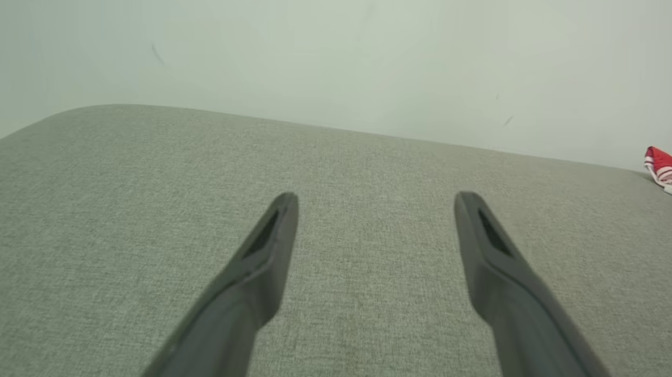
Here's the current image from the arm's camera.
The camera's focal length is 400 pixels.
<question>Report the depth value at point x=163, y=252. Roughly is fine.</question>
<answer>25 centimeters</answer>
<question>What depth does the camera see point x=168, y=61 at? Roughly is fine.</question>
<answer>58 centimeters</answer>
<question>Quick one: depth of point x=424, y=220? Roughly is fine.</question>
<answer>29 centimeters</answer>
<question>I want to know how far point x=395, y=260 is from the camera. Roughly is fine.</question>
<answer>26 centimeters</answer>
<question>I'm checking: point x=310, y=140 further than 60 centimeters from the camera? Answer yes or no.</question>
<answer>no</answer>
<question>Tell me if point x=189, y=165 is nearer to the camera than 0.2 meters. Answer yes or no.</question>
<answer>no</answer>
